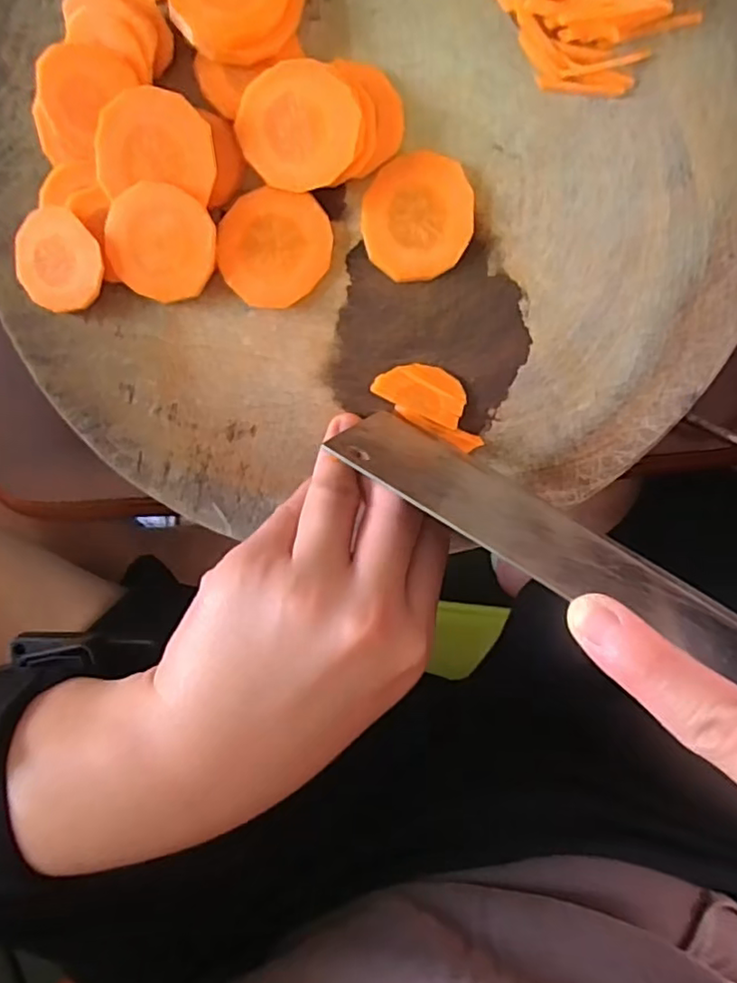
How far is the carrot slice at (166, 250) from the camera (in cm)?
24.8
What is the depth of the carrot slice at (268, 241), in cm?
25.4
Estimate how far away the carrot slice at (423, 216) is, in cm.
25.1
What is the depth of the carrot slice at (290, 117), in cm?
23.7
